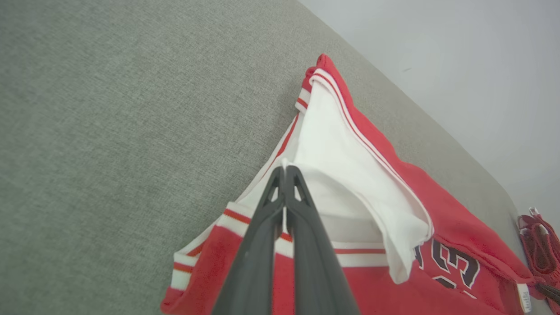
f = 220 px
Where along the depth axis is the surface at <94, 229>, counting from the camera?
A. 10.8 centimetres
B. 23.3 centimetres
A. 10.8 centimetres
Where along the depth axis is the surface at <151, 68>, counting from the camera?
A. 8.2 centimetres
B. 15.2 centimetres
B. 15.2 centimetres
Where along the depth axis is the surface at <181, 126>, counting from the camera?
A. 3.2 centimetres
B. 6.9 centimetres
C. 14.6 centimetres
C. 14.6 centimetres
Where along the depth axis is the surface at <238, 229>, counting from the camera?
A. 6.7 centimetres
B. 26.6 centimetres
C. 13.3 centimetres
C. 13.3 centimetres
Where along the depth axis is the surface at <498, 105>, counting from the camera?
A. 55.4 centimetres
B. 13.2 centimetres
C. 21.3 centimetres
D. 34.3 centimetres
A. 55.4 centimetres
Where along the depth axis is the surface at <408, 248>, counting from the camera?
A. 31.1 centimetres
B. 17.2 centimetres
B. 17.2 centimetres
